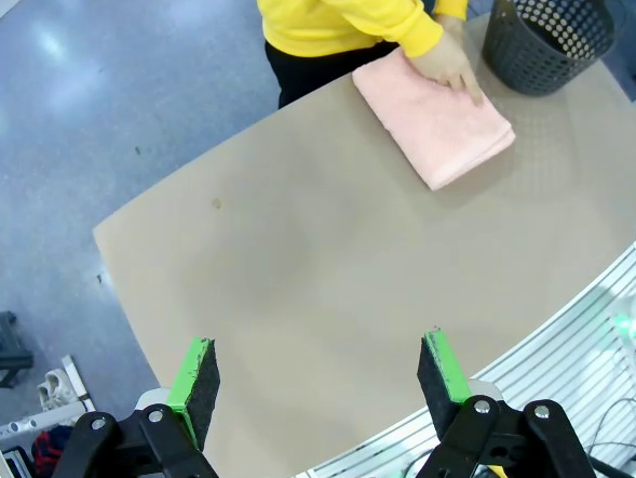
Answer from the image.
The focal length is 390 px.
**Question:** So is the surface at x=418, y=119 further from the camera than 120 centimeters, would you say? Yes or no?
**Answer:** No.

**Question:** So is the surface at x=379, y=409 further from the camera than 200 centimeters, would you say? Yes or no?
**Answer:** No.

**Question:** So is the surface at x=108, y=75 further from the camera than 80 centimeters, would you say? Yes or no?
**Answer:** Yes.

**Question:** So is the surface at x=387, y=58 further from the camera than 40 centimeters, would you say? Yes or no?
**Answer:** Yes.

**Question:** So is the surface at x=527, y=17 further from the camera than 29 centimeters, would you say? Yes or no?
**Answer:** Yes.

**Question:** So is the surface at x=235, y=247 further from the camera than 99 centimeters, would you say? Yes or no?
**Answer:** No.

